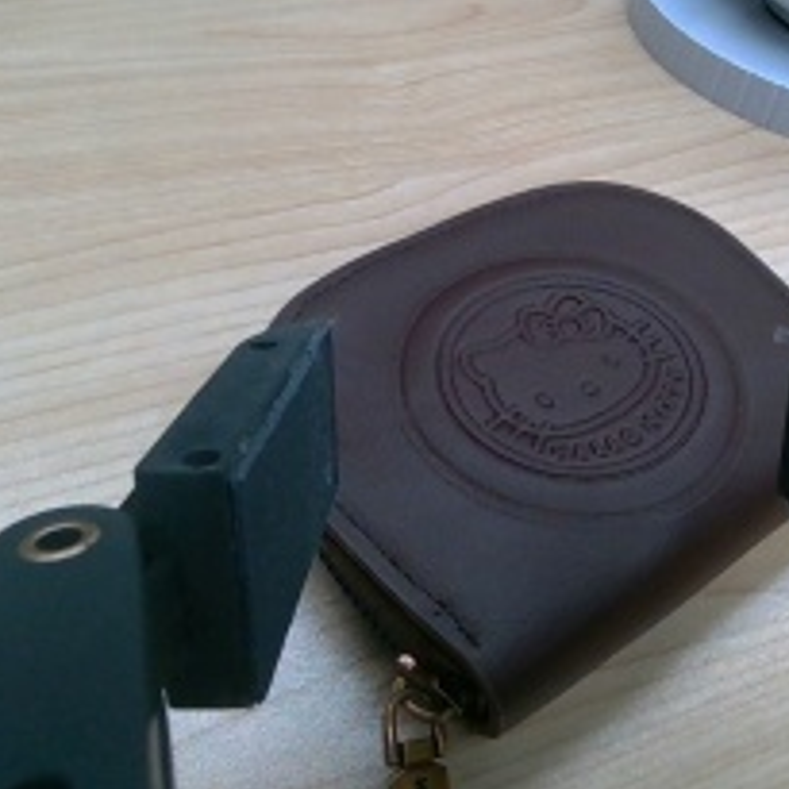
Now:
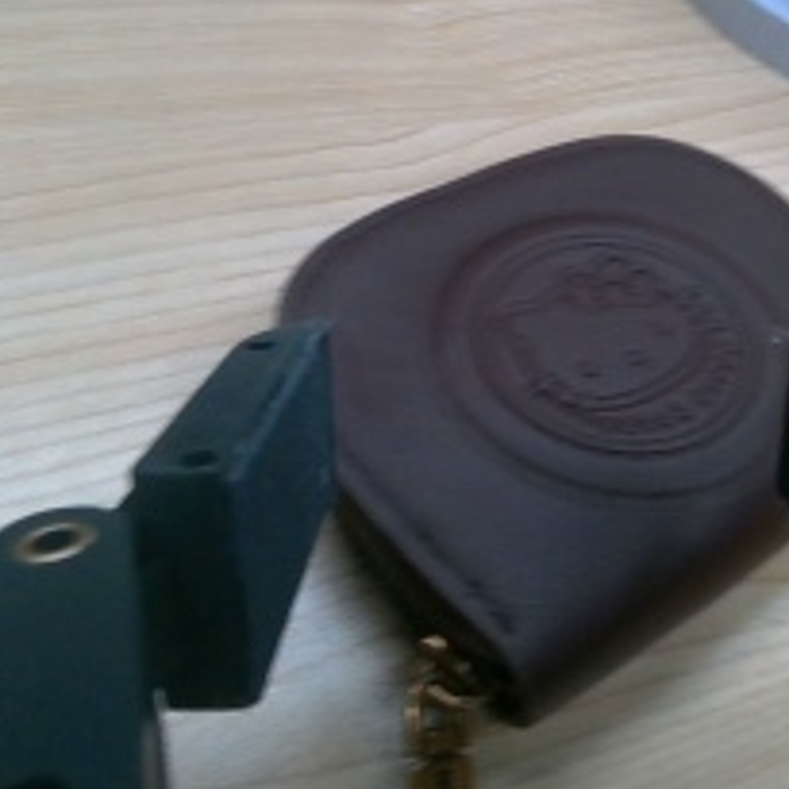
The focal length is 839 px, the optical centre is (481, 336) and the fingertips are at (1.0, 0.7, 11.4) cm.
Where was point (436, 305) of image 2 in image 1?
[404, 348]
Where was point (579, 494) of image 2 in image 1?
[537, 517]
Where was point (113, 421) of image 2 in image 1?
[109, 470]
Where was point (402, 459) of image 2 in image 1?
[373, 492]
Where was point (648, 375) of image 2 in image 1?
[601, 403]
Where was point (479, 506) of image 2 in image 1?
[445, 532]
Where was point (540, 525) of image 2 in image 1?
[502, 547]
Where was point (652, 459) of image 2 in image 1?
[605, 482]
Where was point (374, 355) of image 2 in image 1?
[348, 395]
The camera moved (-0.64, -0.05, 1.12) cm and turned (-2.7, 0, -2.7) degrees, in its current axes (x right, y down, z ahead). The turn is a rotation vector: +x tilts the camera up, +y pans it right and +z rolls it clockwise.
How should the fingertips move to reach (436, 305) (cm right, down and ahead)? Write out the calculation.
In image 1: (404, 348)
Lens distortion: small
With the camera's turn undone = (404, 348) rotated by (2.7, 0, 2.7) degrees = (404, 305)
Parallax in x = 404 - 436 = -32 px
Pixels from centre = 404 - 481 = -77 px
Depth = (focal length × move right - pixels from centre × move ahead) / parallax = (839 × (-0.64) - (-77) × 1.12) / (-32) = (-536.96 - (-86.24)) / (-32) = -450.72 / (-32) = 14.1 cm
Right of the camera = (x - centre x) × depth / focal length = (436 - 481) × 14.1 / 839 = -0.8 cm
Down from the camera = (y - centre y) × depth / focal length = (305 - 336) × 14.1 / 839 = -0.5 cm
From the fingertips = (right, down, depth) - fingertips = (-0.8, -0.5, 14.1) - (1.0, 0.7, 11.4) = (-1.8, -1.2, 2.7) cm
Between the fingers? no
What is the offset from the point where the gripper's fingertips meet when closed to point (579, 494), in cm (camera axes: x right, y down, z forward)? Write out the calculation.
In image 1: (537, 517)
Lens distortion: small
With the camera's turn undone = (537, 517) rotated by (2.7, 0, 2.7) degrees = (529, 478)
Parallax in x = 529 - 579 = -50 px
Pixels from centre = 529 - 481 = 48 px
Depth = (focal length × move right - pixels from centre × move ahead) / parallax = (839 × (-0.64) - 48 × 1.12) / (-50) = (-536.96 - 53.76) / (-50) = -590.72 / (-50) = 11.8 cm
Right of the camera = (x - centre x) × depth / focal length = (579 - 481) × 11.8 / 839 = 1.4 cm
Down from the camera = (y - centre y) × depth / focal length = (494 - 336) × 11.8 / 839 = 2.2 cm
From the fingertips = (right, down, depth) - fingertips = (1.4, 2.2, 11.8) - (1.0, 0.7, 11.4) = (0.4, 1.5, 0.4) cm
Between the fingers? maybe
